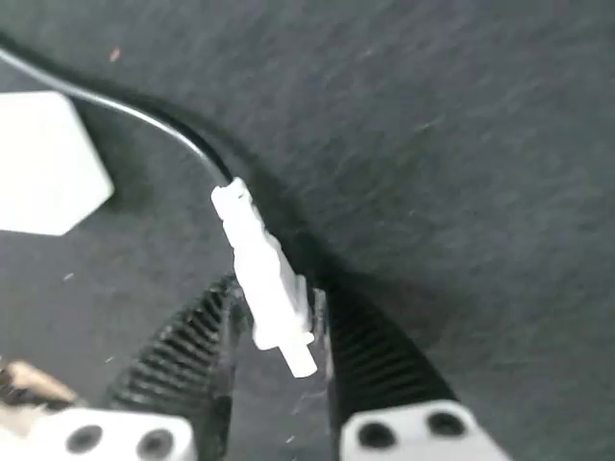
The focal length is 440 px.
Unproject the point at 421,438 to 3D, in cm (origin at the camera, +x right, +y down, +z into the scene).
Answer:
(2.0, 3.6, 7.4)

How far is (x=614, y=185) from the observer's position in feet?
0.283

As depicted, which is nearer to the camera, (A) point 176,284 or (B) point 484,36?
(B) point 484,36

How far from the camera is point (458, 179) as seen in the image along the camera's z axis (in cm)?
9.3

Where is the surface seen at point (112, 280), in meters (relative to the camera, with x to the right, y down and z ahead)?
(-0.061, 0.018, 0.141)

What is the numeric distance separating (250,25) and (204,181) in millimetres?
40

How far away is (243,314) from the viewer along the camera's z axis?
0.116m

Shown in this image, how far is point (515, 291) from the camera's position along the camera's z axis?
106 mm

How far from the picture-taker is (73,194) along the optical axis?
0.107 metres

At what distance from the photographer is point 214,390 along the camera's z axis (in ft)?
0.286

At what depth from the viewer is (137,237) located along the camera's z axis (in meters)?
0.127

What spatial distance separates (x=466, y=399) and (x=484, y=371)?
0.57 inches

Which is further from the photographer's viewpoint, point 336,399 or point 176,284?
point 176,284

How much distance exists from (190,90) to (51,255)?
8.2cm

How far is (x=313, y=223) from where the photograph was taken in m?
0.109

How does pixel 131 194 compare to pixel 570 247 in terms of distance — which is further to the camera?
pixel 131 194

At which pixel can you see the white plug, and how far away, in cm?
(264,275), 10.4 cm

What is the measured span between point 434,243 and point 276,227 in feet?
0.129
